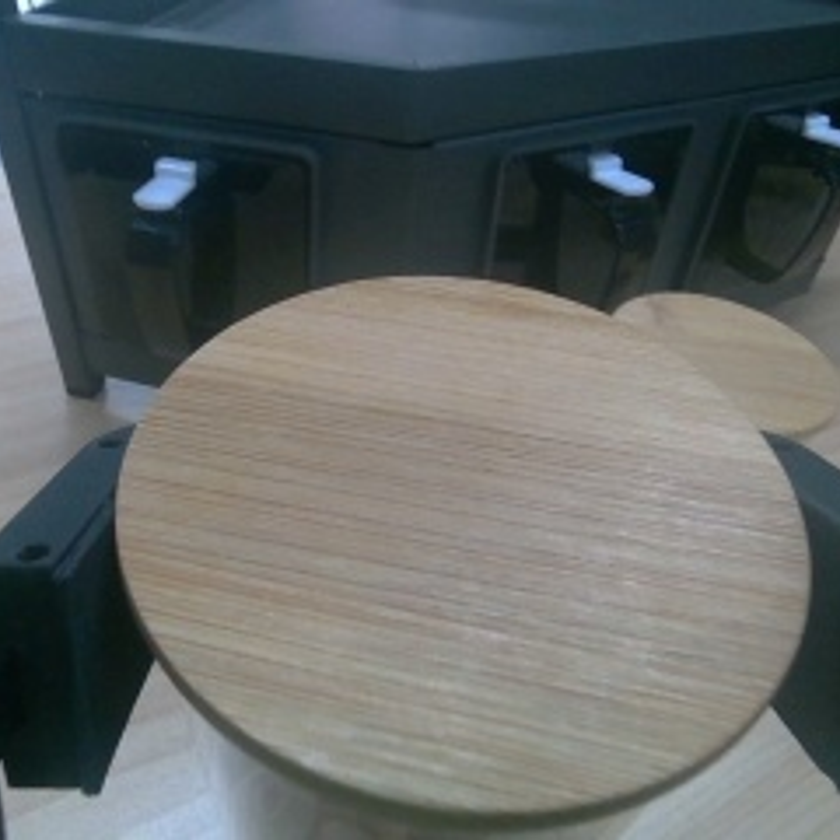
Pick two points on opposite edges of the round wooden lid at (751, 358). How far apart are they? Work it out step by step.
Physical span ≈ 6.3 cm
Opposite edges: (667, 294), (828, 418)
Apparent span = sqrt((828 - 667)^2 + (418 - 294)^2) = 203 px
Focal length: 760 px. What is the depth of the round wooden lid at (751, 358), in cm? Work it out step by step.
Distance = focal length * physical span / apparent span = 760 * 6.3 / 203 = 23.6 cm
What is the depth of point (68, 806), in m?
0.198
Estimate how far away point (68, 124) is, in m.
0.230
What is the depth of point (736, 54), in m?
0.254
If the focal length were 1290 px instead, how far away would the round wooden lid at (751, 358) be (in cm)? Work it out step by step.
Distance = focal length * physical span / apparent span = 1290 * 6.3 / 203 = 40.0 cm
